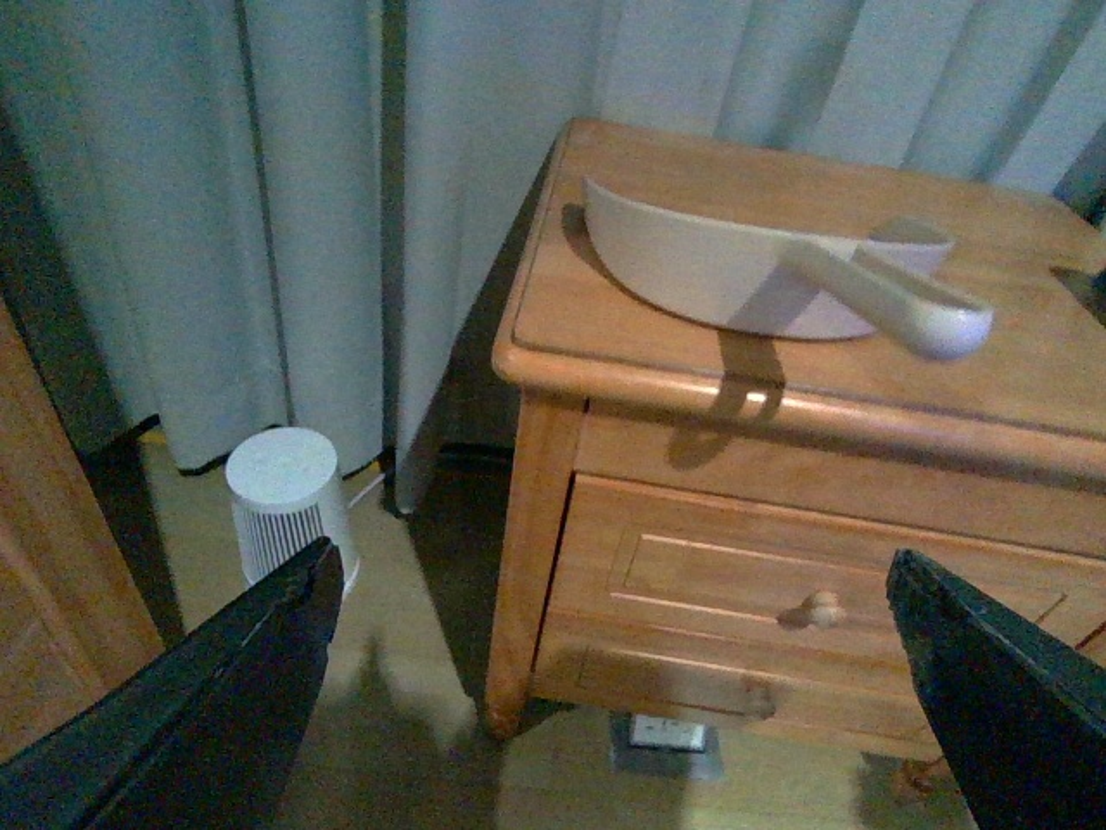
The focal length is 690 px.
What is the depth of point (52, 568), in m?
0.387
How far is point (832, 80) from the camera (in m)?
0.598
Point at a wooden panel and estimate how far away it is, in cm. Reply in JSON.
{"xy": [54, 607], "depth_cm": 39.3}
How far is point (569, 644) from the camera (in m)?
0.535
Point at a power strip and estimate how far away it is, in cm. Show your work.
Location: (666, 735)
Opposite edges: (629, 730), (705, 738)
Size in the image = √((705 - 629)² + (738 - 730)²) = 76 px
True size ≈ 7.8 cm
Distance from the camera = focal length × true size / size in the image = 690 × 7.8 / 76 = 70.8 cm
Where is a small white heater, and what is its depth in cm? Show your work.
Location: (291, 505)
Opposite edges: (236, 525), (348, 505)
Size in the image = √((348 - 236)² + (525 - 505)²) = 114 px
True size ≈ 11.0 cm
Distance from the camera = focal length × true size / size in the image = 690 × 11.0 / 114 = 66.6 cm
